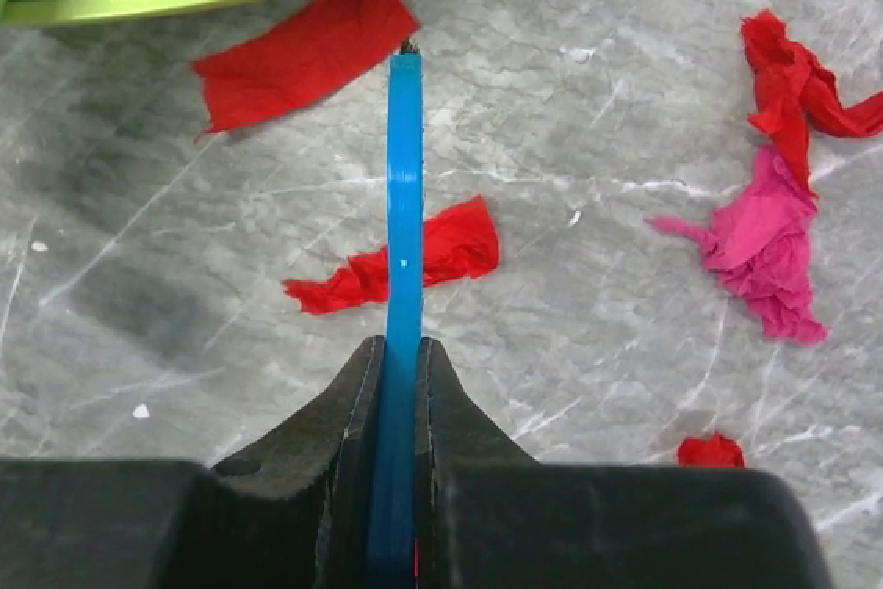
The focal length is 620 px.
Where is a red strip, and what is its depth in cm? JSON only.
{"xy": [353, 27], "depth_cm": 31.3}
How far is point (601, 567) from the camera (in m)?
0.03
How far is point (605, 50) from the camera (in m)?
0.31
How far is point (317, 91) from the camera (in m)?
0.32
